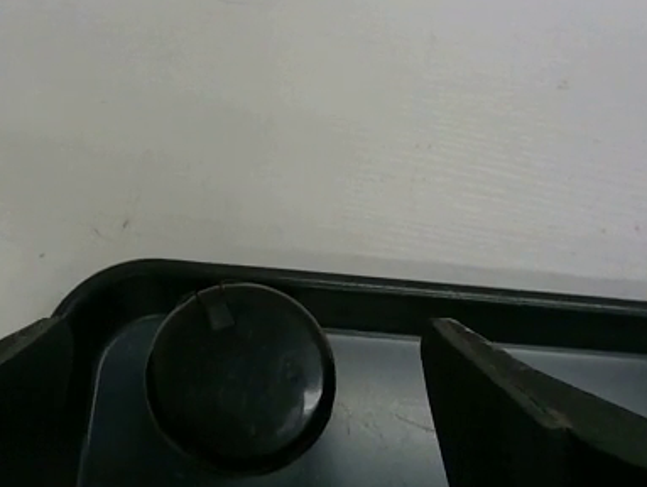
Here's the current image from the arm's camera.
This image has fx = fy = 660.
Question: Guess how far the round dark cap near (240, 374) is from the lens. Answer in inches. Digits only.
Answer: 5.5

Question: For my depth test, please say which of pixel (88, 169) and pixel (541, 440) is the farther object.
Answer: pixel (88, 169)

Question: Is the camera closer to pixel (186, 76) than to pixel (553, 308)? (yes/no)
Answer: no

